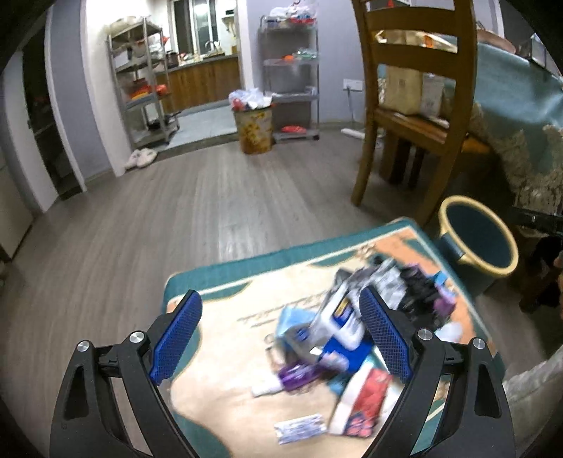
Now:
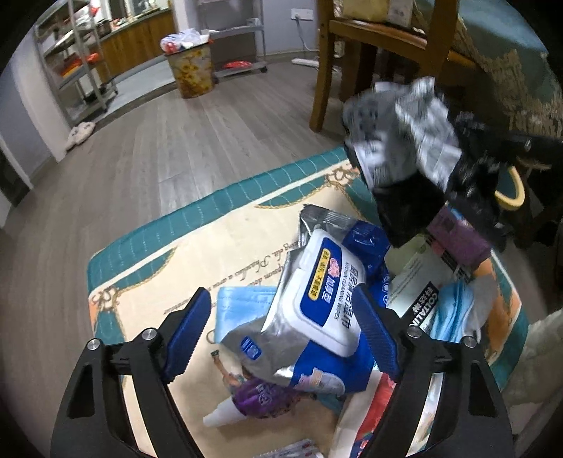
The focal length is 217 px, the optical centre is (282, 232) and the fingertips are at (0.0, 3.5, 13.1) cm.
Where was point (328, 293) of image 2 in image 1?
[345, 315]
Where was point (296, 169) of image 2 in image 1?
[337, 243]
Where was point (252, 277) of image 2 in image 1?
[301, 307]
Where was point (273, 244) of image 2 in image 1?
[316, 290]
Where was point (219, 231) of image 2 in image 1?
[283, 276]
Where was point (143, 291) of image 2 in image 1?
[223, 304]
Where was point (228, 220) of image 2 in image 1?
[289, 270]
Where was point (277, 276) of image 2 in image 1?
[316, 308]
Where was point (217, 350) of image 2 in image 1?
[271, 347]
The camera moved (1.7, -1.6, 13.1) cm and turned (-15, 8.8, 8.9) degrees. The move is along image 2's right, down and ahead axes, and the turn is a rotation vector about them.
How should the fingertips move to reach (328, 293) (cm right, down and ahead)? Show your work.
Same point in image 1: (345, 315)
Lens distortion: too large to triangulate
Depth: about 13.1 cm
Right of the camera: about 2.9 cm
Down from the camera: about 3.9 cm
Offset = (right, down, depth) - fingertips = (2.9, 3.9, 13.1) - (0.0, 3.5, 13.1) = (2.9, 0.4, 0.0) cm
Would the fingertips close on that exact spot? maybe
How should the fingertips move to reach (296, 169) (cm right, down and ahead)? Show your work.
Same point in image 1: (337, 243)
Lens distortion: too large to triangulate
Depth: about 26.2 cm
Right of the camera: about 1.8 cm
Down from the camera: about -7.9 cm
Offset = (right, down, depth) - fingertips = (1.8, -7.9, 26.2) - (0.0, 3.5, 13.1) = (1.8, -11.4, 13.1) cm
Would the fingertips close on that exact spot? no
